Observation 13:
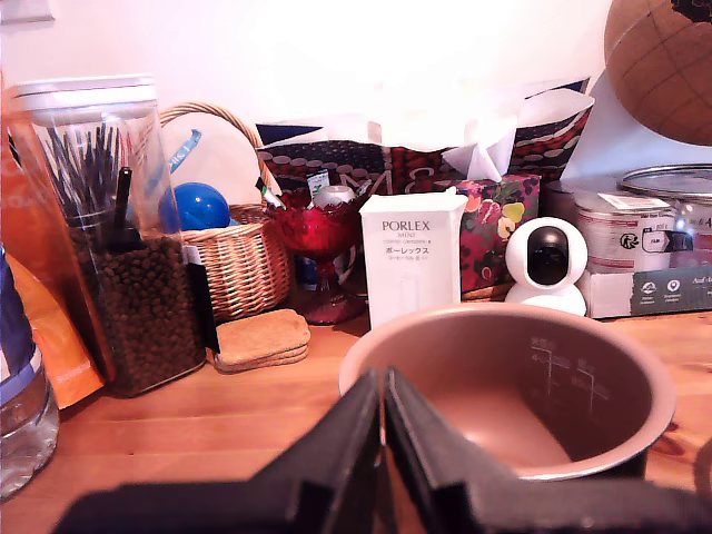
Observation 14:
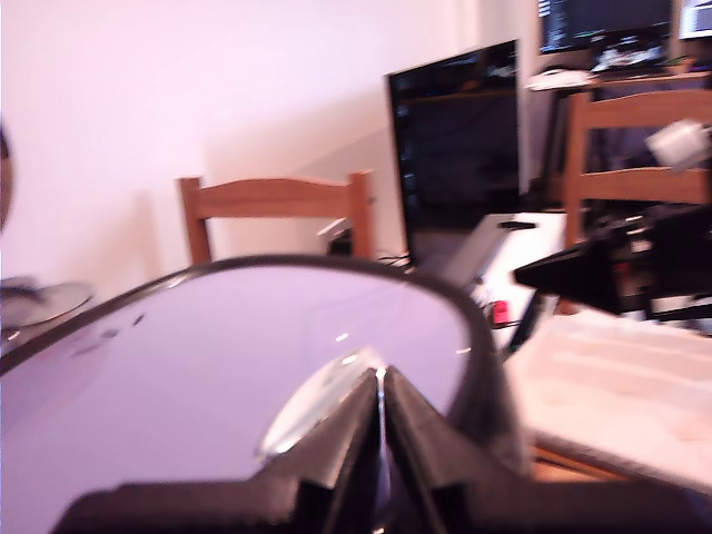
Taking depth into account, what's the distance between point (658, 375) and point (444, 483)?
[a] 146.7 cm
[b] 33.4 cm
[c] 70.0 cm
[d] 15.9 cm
c
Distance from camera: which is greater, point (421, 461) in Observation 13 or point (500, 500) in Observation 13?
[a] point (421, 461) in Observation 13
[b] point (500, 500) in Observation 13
a
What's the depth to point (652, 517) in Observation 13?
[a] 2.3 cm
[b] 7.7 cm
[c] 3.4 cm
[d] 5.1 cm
d
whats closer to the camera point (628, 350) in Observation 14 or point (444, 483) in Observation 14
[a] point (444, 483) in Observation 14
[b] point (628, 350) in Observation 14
a
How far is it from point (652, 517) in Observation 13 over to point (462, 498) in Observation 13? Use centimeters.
1.9 cm
